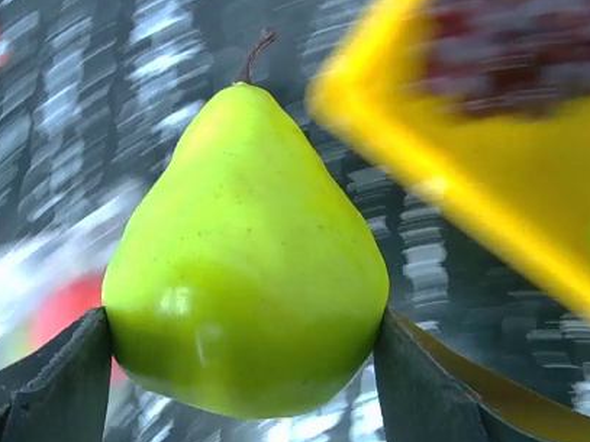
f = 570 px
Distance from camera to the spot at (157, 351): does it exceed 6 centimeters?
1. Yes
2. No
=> 1. Yes
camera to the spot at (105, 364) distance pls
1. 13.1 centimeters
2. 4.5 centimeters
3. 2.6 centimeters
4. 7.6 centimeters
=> 1. 13.1 centimeters
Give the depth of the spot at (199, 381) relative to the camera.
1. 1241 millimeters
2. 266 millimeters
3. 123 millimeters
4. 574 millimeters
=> 3. 123 millimeters
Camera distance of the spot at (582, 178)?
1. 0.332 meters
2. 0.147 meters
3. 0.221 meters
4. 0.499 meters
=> 1. 0.332 meters
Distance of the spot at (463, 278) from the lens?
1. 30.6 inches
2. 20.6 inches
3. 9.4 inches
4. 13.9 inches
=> 4. 13.9 inches
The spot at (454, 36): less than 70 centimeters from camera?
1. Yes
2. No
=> 1. Yes
